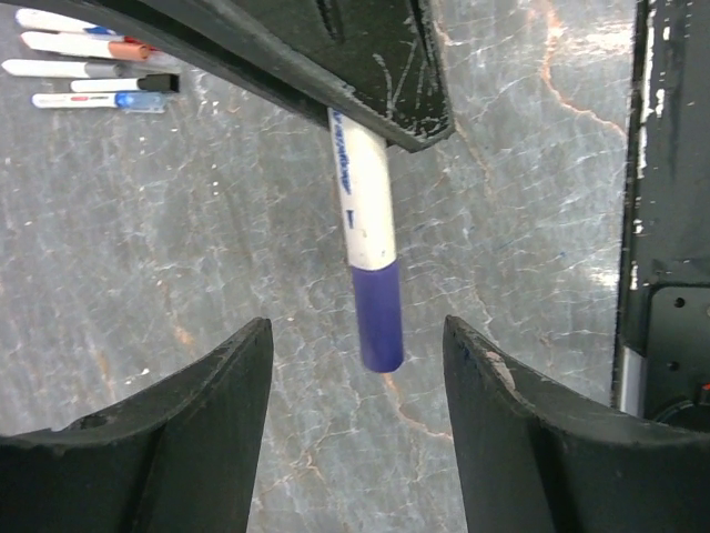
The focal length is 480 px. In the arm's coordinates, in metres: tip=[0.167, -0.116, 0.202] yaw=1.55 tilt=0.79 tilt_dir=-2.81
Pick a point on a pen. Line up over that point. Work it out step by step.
Pen: pixel (359, 147)
Spot straight below the gripper: (453, 253)
Error right in the image: about 0.011 m, ignoring height (the point only appears left of the landing spot because of the viewpoint)
Error up in the image: about 0.051 m
Image right, in the arm's axes = (cos(yaw), sin(yaw)) = (cos(1.55), sin(1.55)) = (0.021, 1.000)
Image up, in the arm's axes = (-sin(yaw), cos(yaw)) = (-1.000, 0.021)
Move = error right * image right + error up * image up = 0.011 * (0.021, 1.000) + 0.051 * (-1.000, 0.021) = (-0.051, 0.012) m
Target = tip + move = (0.167, -0.116) + (-0.051, 0.012) = (0.116, -0.104) m
Distance to move = sqrt((-0.051)^2 + 0.012^2) = 0.052 m
Already lined up (within 0.02 m)? 0.052 >= 0.02, so no
